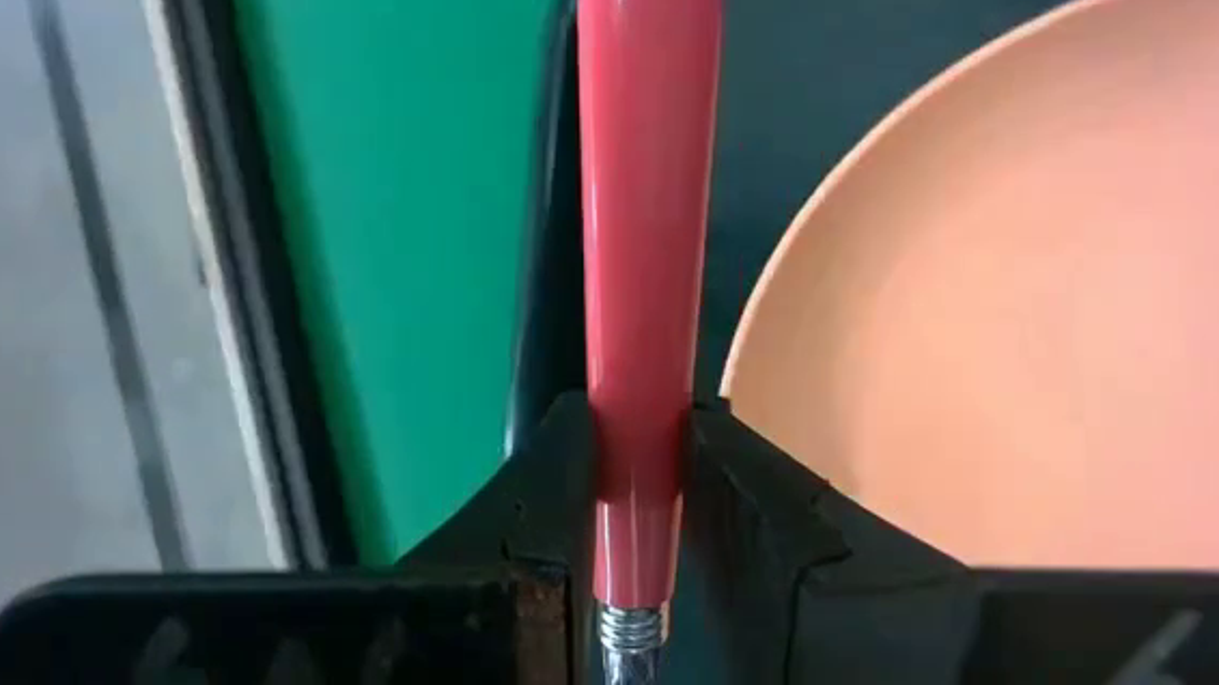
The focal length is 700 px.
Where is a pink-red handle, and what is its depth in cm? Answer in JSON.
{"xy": [647, 212], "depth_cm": 8.4}
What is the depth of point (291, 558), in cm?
25.4
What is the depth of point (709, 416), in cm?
9.5
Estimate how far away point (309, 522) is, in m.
0.25
